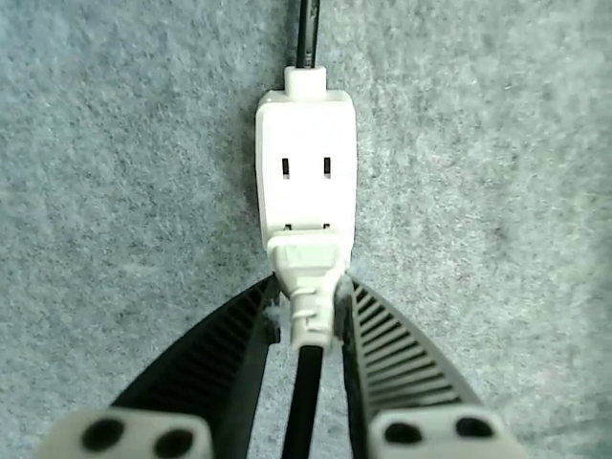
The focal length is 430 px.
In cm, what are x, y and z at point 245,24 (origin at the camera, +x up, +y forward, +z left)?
(6.0, 12.7, 1.8)

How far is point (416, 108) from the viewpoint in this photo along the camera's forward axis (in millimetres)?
132

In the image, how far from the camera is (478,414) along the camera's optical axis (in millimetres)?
77

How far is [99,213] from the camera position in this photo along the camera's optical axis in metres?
0.16

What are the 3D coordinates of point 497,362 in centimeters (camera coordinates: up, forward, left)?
(-5.3, 17.4, -7.7)

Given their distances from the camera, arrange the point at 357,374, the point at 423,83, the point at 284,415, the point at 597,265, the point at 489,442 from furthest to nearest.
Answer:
the point at 284,415 > the point at 597,265 > the point at 423,83 > the point at 357,374 > the point at 489,442

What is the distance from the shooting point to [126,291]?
0.593 feet

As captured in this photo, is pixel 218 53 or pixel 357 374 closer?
pixel 357 374

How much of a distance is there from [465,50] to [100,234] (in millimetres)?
143

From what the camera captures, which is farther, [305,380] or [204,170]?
[204,170]

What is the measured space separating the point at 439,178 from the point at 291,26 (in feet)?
0.21

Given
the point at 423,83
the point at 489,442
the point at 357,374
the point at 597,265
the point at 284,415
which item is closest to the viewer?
the point at 489,442

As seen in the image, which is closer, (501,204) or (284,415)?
(501,204)

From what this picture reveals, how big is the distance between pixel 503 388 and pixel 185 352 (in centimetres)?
14.2

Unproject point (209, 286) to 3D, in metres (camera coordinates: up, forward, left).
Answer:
(-0.023, 0.174, 0.039)

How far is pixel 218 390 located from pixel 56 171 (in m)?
0.12

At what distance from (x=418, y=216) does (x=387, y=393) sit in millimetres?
77

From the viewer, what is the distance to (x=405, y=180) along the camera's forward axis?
0.470 feet

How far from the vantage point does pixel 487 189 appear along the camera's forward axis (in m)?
0.14

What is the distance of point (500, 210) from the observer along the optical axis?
144 mm

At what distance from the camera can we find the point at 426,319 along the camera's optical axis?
0.17 meters

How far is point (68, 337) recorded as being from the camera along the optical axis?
19.8 centimetres

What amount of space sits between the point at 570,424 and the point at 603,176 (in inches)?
4.49
